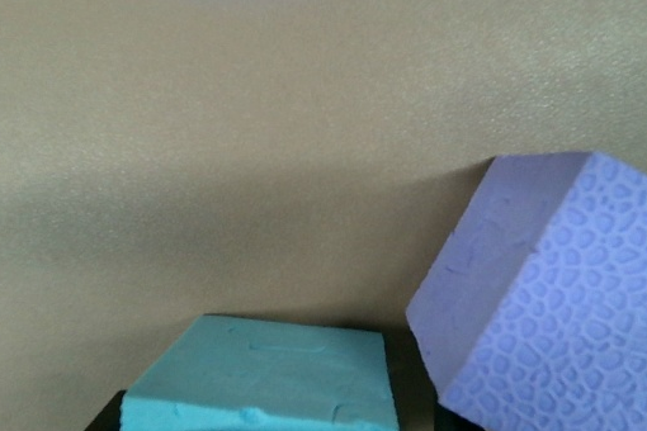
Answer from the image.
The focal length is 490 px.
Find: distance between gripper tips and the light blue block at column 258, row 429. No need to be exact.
My estimate: 63 mm.
